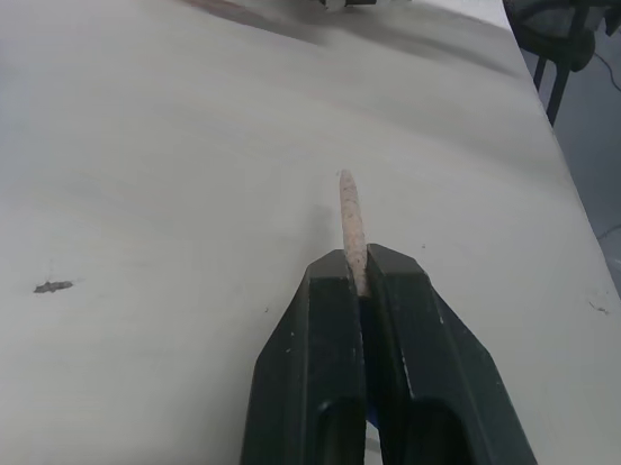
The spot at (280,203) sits 13.4 centimeters from the camera.
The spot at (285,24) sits 20.4 centimeters from the camera.
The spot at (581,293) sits 14.2 centimeters from the camera.
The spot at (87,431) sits 8.6 centimeters from the camera.
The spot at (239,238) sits 12.2 centimeters from the camera.
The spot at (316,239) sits 12.8 centimeters from the camera.
